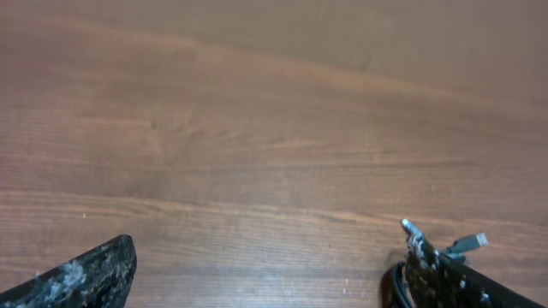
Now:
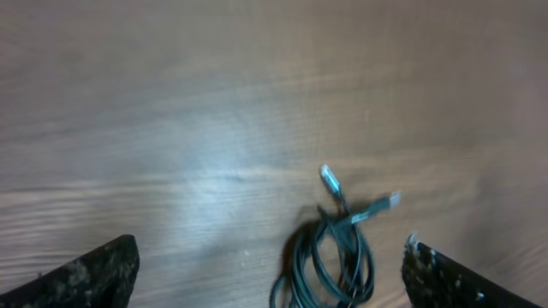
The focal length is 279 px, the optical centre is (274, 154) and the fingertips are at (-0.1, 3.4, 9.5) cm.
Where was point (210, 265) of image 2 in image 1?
[316, 286]
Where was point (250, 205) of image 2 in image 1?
[345, 241]
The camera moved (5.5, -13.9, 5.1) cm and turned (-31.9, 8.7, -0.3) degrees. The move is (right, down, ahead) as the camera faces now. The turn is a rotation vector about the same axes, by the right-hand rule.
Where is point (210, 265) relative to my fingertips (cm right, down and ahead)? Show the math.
In image 1: (316, 286)
Lens distortion: small
Without the rotation = (316, 286) rotated by (31.9, -8.7, 0.3) degrees = (270, 121)
Shift in y = 121 - 265 = -144 px
Pixels from centre = 121 - 154 = -33 px
Depth = (focal length * move down - pixels from centre * move ahead) / shift = (279 * (-13.9) - (-33) * 5.1) / (-144) = (-3878.1 - (-168.3)) / (-144) = -3709.8 / (-144) = 25.8 cm
Right of the camera = (x - centre x) * depth / focal length = (210 - 274) * 25.8 / 279 = -5.9 cm
Down from the camera = (y - centre y) * depth / focal length = (265 - 154) * 25.8 / 279 = 10.3 cm
From the fingertips = (right, down, depth) - fingertips = (-5.9, 10.3, 25.8) - (-0.1, 3.4, 9.5) = (-5.8, 6.9, 16.3) cm
Between the fingers? no
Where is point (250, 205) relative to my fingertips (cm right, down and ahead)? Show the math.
In image 1: (345, 241)
Lens distortion: small
Without the rotation = (345, 241) rotated by (31.9, -8.7, 0.3) degrees = (300, 81)
Shift in y = 81 - 205 = -124 px
Pixels from centre = 81 - 154 = -73 px
Depth = (focal length * move down - pixels from centre * move ahead) / shift = (279 * (-13.9) - (-73) * 5.1) / (-124) = (-3878.1 - (-372.3)) / (-124) = -3505.8 / (-124) = 28.3 cm
Right of the camera = (x - centre x) * depth / focal length = (250 - 274) * 28.3 / 279 = -2.4 cm
Down from the camera = (y - centre y) * depth / focal length = (205 - 154) * 28.3 / 279 = 5.2 cm
From the fingertips = (right, down, depth) - fingertips = (-2.4, 5.2, 28.3) - (-0.1, 3.4, 9.5) = (-2.3, 1.8, 18.8) cm
Between the fingers? no
